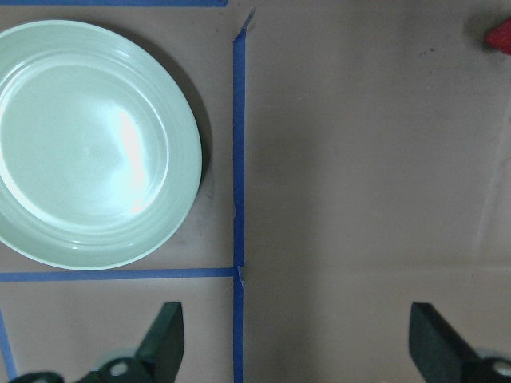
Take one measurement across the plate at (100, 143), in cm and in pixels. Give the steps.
Physical size ≈ 19.5 cm
Opposite edges: (100, 28), (100, 268)
Size in the image = 268 - 28 = 240 px
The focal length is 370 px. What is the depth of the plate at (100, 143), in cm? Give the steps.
Distance = focal length × physical size / size in the image = 370 × 19.5 / 240 = 30.1 cm
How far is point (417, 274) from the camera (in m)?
0.379
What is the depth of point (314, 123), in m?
0.321
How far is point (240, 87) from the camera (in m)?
0.308
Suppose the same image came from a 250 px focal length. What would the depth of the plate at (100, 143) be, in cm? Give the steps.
Distance = focal length × physical size / size in the image = 250 × 19.5 / 240 = 20.3 cm
